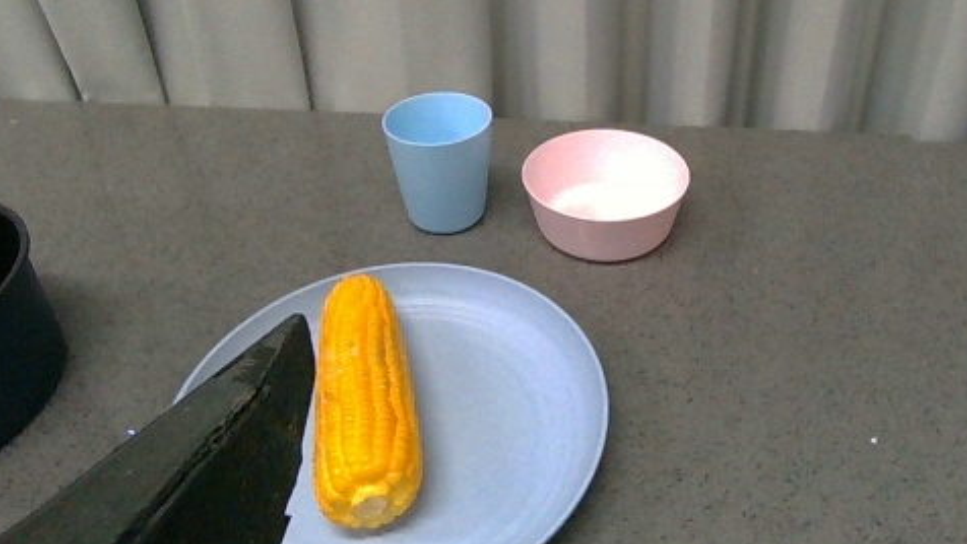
1. As seen from the wrist camera, should the plate at (510, 388) be pushed left or right so that it lines up with the gripper?
right
2. Along the image's horizontal axis, which side of the corn at (366, 419) do the jaws fall on?
right
